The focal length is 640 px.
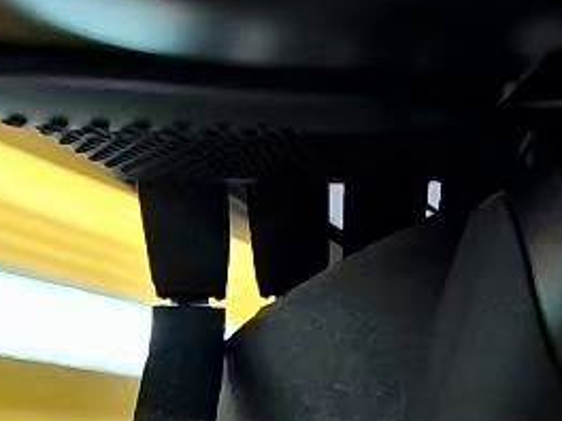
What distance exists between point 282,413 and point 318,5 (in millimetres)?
69

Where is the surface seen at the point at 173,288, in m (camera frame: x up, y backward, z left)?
(-0.017, -0.139, 0.023)

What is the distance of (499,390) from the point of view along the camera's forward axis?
62 millimetres

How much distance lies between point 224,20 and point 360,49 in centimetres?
1.1

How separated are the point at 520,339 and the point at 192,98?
0.038 meters

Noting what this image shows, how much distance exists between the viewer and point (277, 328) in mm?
107

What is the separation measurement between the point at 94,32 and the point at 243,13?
1.3 cm

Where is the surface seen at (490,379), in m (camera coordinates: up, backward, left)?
(-0.017, -0.063, -0.021)

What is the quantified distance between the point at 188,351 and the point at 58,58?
7.7 centimetres

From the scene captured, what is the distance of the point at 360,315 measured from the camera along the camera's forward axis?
9.0cm

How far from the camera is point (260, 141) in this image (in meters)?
0.071

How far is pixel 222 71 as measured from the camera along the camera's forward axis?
0.060 m

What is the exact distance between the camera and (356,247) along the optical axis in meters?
0.132

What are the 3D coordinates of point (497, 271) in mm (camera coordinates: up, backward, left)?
(-6, -63, -21)

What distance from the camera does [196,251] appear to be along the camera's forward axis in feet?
0.447

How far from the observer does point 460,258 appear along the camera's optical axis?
7.0 cm

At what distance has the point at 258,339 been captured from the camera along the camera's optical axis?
112 mm
